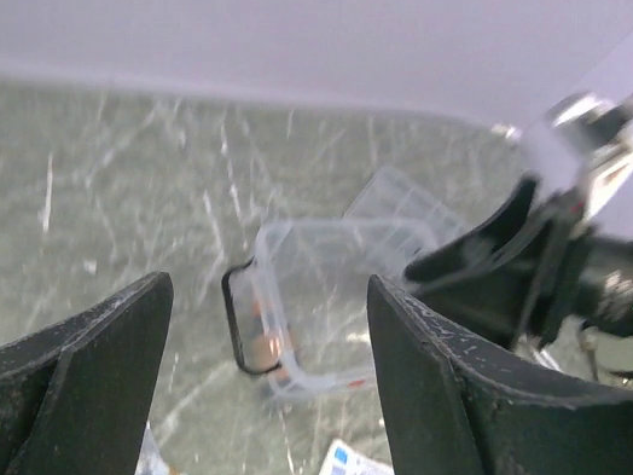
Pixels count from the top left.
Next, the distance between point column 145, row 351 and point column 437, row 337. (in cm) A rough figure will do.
Close to 8 centimeters.
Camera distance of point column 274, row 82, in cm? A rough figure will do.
I'd estimate 73 centimeters.
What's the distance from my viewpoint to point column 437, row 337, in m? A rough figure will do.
Roughly 0.10 meters from the viewpoint.
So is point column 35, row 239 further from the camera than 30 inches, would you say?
No.
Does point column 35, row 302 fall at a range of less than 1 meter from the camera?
Yes.
